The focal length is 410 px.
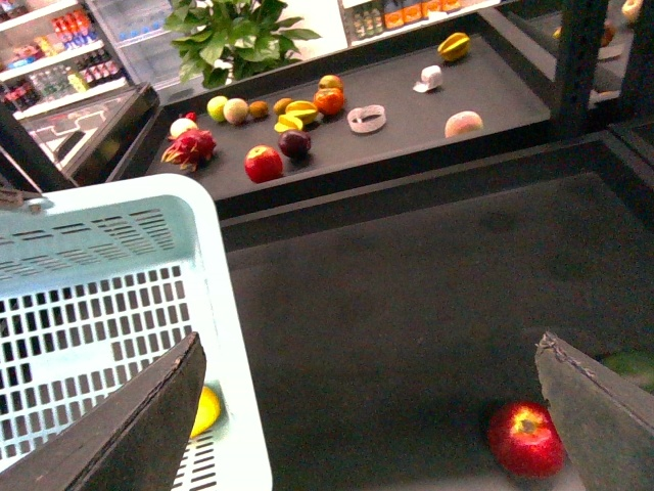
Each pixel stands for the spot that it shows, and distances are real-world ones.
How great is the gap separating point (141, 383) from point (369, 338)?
565 mm

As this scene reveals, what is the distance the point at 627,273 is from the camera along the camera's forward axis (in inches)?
23.05

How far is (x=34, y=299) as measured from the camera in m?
0.46

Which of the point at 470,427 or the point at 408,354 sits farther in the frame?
the point at 408,354

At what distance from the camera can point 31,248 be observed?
35.8 cm

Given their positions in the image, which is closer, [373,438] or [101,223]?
[101,223]

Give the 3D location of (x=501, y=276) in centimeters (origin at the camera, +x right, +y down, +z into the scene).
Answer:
(27.4, 4.1, 63.9)

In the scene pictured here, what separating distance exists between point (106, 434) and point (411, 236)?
0.71 metres

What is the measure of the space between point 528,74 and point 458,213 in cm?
51.4

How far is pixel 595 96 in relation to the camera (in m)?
0.80

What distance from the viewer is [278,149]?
1126 mm

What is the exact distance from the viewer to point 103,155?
1.19 m

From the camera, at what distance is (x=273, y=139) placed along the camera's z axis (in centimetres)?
118.0

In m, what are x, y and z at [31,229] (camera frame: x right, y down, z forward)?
(-0.236, -0.017, 0.321)

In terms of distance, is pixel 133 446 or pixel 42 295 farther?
pixel 42 295

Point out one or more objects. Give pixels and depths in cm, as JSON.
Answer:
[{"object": "raised dark shelf", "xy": [409, 133], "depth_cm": 101.2}]

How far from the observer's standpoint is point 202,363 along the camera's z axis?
10.1 centimetres

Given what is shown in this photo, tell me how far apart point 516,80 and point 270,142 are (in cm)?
68.2
